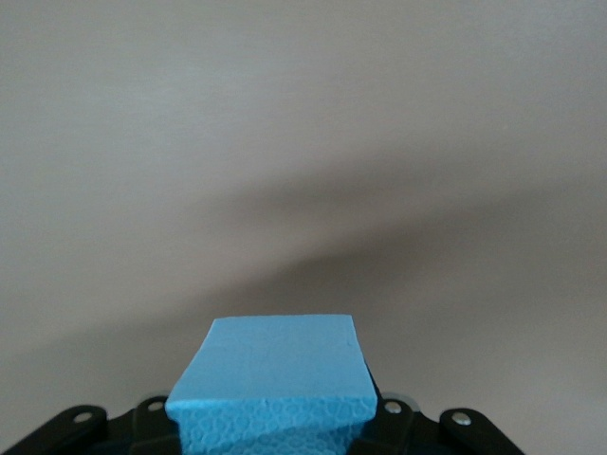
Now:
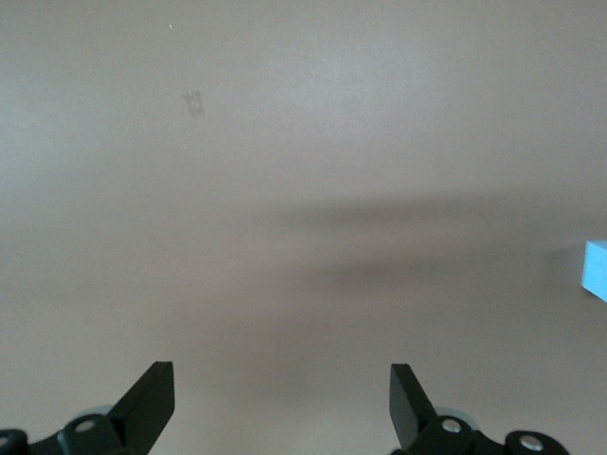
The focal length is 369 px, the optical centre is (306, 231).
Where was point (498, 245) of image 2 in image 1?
[237, 278]
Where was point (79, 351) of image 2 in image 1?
out of view
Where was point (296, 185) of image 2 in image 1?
out of view
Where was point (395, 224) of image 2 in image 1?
[68, 286]
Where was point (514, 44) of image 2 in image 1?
out of view
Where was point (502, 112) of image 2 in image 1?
[156, 74]
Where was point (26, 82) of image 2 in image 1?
out of view
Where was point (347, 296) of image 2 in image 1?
[45, 410]
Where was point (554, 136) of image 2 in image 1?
[250, 96]
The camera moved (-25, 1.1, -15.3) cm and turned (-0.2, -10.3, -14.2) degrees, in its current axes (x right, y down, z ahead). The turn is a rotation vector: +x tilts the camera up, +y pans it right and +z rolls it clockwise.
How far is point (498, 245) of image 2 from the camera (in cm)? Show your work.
In image 1: (237, 278)
Lens distortion: small
Corrected for the turn = (237, 278) rotated by (0.2, 10.3, 14.2) degrees = (294, 266)
Shift in x = 294 − 498 = -204 px
Pixels from centre = 294 − 306 = -12 px
Depth = (focal length × move right − pixels from centre × move ahead) ÷ shift = (369 × (-25) − (-12) × (-15.3)) ÷ (-204) = (-9225 − 183.6) ÷ (-204) = -9408.6 ÷ (-204) = 46.1 cm
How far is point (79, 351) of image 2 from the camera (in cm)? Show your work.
In image 1: out of view, so can't triangulate
Depth by eye ≈ 59.0 cm
